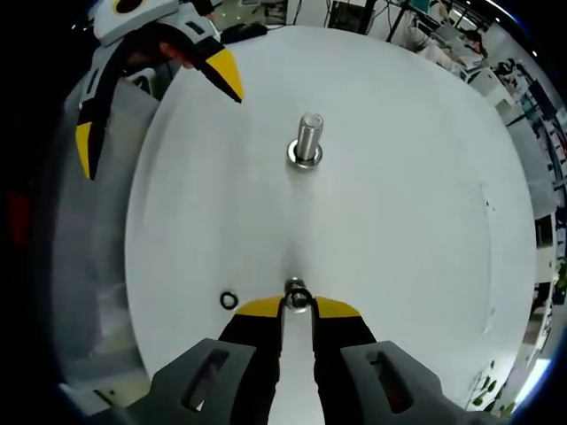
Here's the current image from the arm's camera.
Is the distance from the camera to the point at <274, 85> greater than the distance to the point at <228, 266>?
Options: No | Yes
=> Yes
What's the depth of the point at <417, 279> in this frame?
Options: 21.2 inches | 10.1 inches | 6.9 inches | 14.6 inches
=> 6.9 inches
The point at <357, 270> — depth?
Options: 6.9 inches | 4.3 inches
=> 6.9 inches
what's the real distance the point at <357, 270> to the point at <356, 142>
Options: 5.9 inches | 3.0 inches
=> 5.9 inches
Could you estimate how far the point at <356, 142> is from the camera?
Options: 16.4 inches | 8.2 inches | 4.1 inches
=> 8.2 inches
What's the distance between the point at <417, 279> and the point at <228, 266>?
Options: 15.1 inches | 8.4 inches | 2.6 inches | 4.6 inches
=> 8.4 inches
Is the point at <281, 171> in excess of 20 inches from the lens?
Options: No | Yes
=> No
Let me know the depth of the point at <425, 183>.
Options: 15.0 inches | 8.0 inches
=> 8.0 inches
